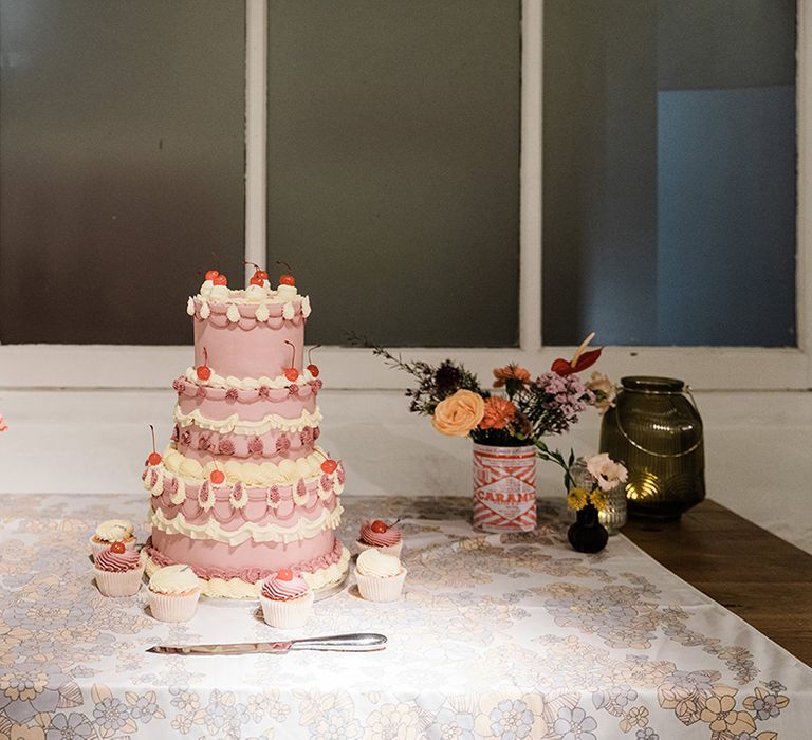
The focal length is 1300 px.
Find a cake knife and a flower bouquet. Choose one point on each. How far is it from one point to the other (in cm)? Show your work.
Cake knife: pixel (282, 647), depth ≈ 153.2 cm
Flower bouquet: pixel (505, 424), depth ≈ 194.6 cm
Gap across the image ≈ 38.3 cm
Depth gap = 194.6 − 153.2 = 41.4 cm
Straight-line distance = √(gap across the image² + depth gap²) = √(38.3² + 41.4²) = 56.4 cm
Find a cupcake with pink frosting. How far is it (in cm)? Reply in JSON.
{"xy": [118, 571], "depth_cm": 168.1}
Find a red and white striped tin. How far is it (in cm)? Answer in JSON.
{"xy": [504, 488], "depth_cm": 197.4}
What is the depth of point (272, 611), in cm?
159.6
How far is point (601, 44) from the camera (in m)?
2.38
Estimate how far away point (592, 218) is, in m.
2.40
